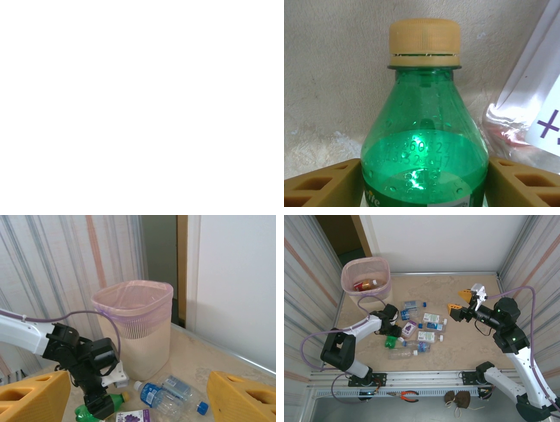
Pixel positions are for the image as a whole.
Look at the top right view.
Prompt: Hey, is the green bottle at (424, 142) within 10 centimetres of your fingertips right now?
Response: Yes

